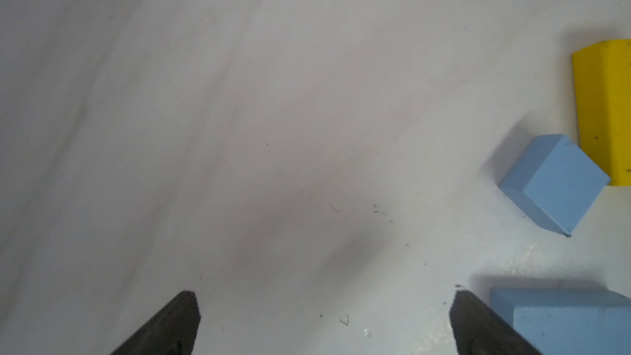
Teleop check — nudging the hand 50 millimetres forward, would it still be short of the small blue cube at (555,182)?
[A] No
[B] Yes
A
TCP to the long blue block at (585,327), side/vertical/depth components?
[A] right by 110 millimetres / up by 26 millimetres / forward by 10 millimetres
[B] right by 110 millimetres / down by 26 millimetres / forward by 10 millimetres
[C] left by 110 millimetres / down by 26 millimetres / forward by 10 millimetres
[D] left by 110 millimetres / up by 26 millimetres / forward by 10 millimetres
B
From the hand camera, give the small blue cube at (555,182)'s vertical offset from the gripper centerline.
[A] up by 26 millimetres
[B] down by 26 millimetres
A
How far left/right must the TCP travel to sit in line with the small blue cube at (555,182)?
[A] left by 97 millimetres
[B] right by 97 millimetres
B
